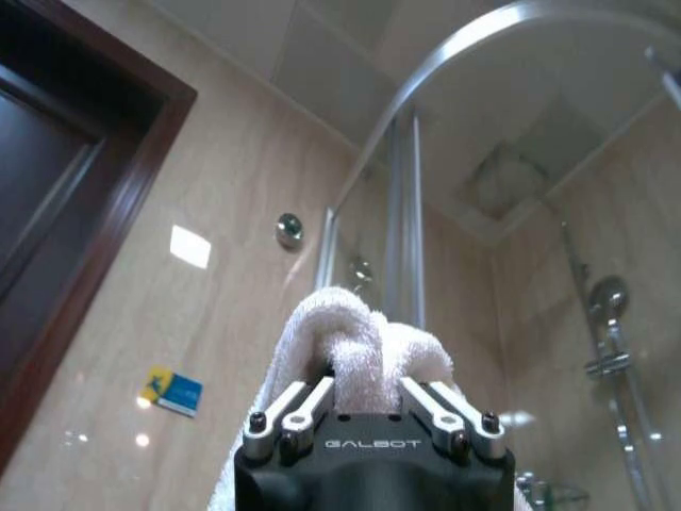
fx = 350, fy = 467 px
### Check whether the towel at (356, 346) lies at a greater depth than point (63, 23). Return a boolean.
false

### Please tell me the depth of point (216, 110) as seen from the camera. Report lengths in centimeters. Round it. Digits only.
119

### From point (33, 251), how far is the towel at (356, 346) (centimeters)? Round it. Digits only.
103

